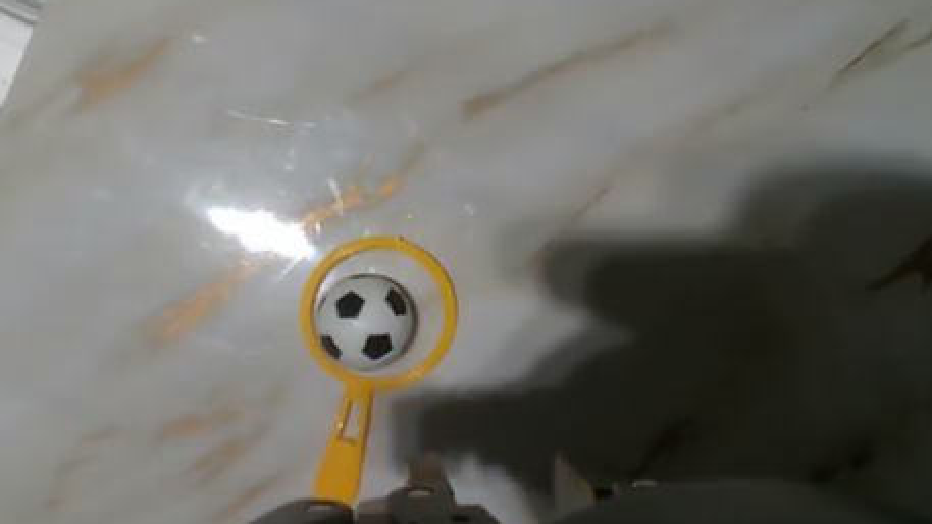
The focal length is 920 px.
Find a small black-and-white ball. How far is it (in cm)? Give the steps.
Pixel: (364, 323)
Edge pixels: (315, 323), (415, 323)
Apparent size = 415 - 315 = 100 px
Physical size ≈ 3.6 cm
Depth = focal length * physical size / apparent size = 920 * 3.6 / 100 = 33.1 cm
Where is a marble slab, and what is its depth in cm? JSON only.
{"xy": [623, 92], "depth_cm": 35.1}
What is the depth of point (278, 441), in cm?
35.9
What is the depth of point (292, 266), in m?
0.358
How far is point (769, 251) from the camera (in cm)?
35.0
